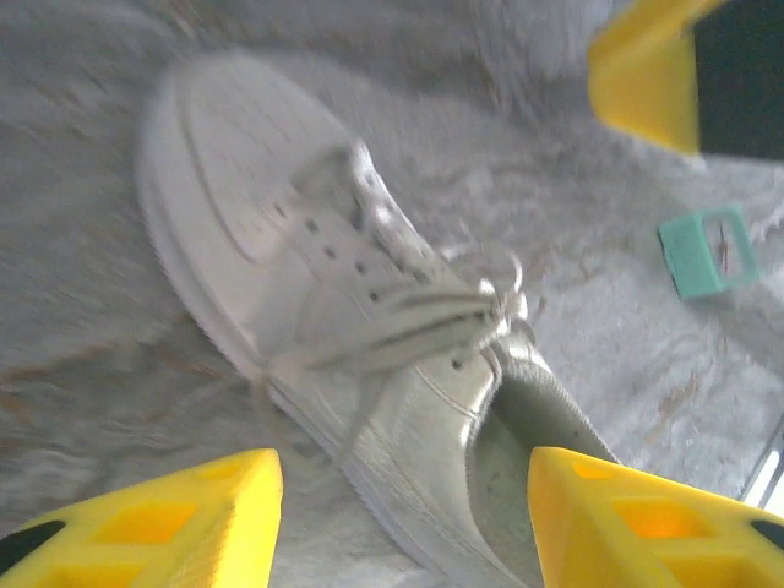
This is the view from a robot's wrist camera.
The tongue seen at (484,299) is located 8.1 cm from the end effector's fingertips.
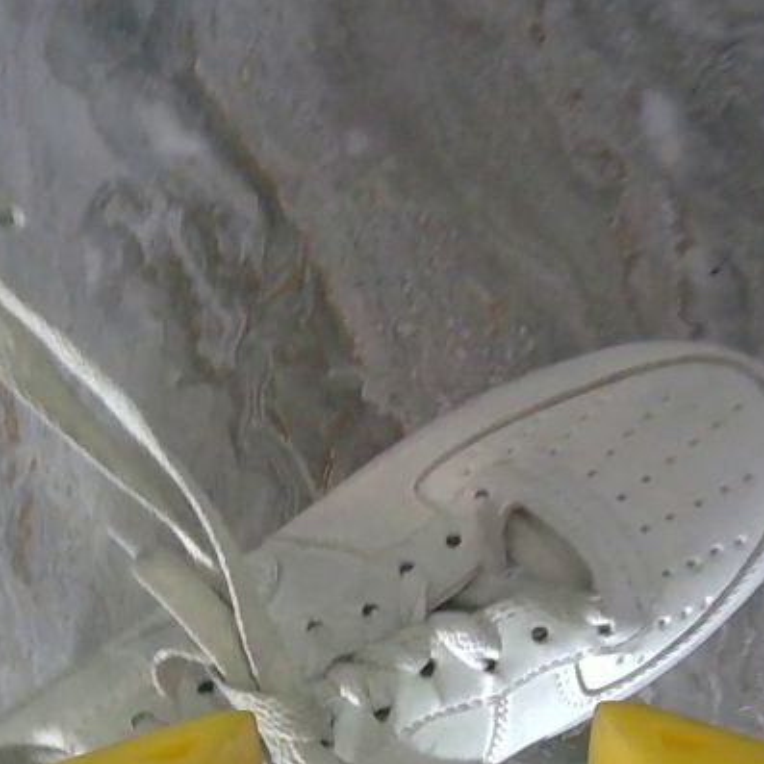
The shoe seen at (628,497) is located 10.1 cm from the end effector's fingertips.
